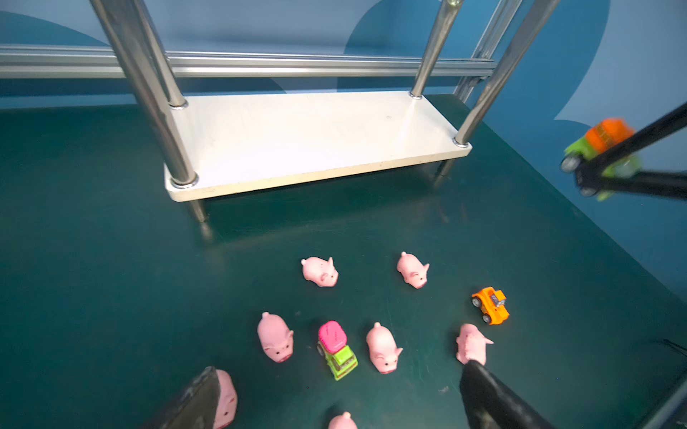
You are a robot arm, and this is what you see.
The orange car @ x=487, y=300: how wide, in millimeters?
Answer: 35
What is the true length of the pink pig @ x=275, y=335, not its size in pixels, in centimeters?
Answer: 4.7
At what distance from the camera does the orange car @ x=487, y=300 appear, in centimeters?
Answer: 32.8
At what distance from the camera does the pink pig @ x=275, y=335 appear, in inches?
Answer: 9.9
